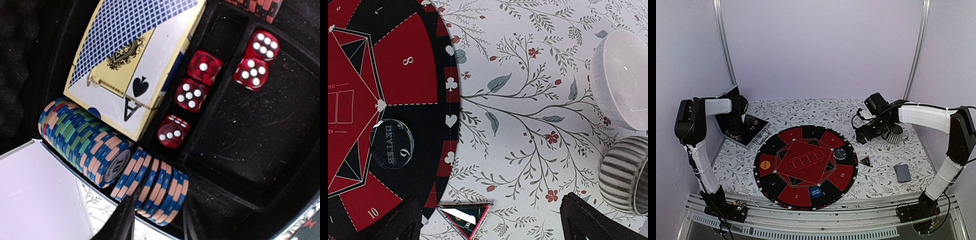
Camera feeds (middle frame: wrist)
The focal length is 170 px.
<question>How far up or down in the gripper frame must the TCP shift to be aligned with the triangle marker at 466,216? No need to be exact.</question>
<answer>Down: 10 cm.</answer>
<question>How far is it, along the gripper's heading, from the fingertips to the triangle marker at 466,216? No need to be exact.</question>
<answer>Approximately 5 cm.</answer>
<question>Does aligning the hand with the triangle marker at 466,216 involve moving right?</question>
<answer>No.</answer>
